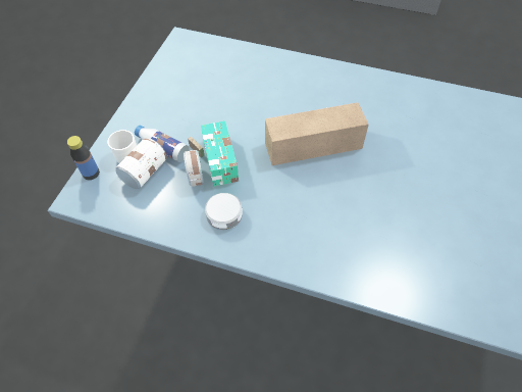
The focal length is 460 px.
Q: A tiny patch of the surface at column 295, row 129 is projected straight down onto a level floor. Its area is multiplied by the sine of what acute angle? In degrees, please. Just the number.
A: 90
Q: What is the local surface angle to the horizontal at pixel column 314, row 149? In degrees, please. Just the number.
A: 90
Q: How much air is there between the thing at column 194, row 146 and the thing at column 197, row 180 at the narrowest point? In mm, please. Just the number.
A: 22
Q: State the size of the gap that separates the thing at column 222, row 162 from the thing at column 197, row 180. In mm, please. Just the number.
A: 19
